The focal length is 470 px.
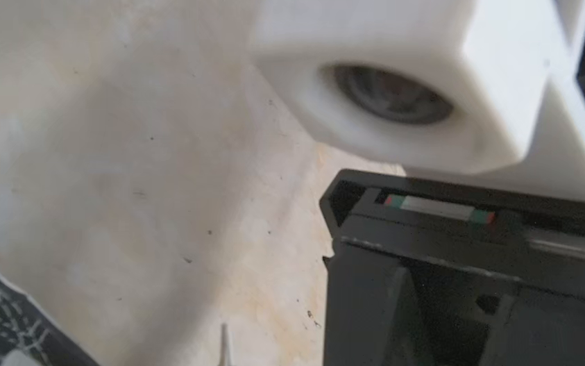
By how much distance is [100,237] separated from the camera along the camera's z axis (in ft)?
0.59

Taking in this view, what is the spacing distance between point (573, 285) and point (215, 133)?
0.19 m

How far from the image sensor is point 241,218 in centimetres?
23.7

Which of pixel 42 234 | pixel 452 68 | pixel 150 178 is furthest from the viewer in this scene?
pixel 150 178

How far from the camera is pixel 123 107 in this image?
21.7 cm

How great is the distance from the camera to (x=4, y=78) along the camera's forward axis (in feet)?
0.60

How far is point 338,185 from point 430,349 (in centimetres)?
5.0

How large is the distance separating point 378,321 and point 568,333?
3.8 cm

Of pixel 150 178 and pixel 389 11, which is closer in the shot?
pixel 389 11

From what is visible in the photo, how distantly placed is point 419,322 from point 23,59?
0.575ft

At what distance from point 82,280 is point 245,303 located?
73 millimetres

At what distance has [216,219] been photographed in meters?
0.22

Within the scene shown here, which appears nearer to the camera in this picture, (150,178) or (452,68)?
(452,68)

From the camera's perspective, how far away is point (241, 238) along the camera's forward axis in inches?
9.07

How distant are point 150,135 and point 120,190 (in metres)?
0.03

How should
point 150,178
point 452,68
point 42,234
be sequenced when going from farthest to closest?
point 150,178 → point 42,234 → point 452,68

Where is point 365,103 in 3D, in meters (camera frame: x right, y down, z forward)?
(0.010, -0.009, 0.062)

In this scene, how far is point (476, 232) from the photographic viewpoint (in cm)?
10.4

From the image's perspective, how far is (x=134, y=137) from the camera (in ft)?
0.70

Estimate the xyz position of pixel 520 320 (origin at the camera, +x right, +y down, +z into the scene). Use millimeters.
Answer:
(46, 26, 88)

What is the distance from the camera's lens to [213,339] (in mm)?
193

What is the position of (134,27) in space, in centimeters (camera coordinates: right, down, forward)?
(-7.6, -6.9, 24.4)
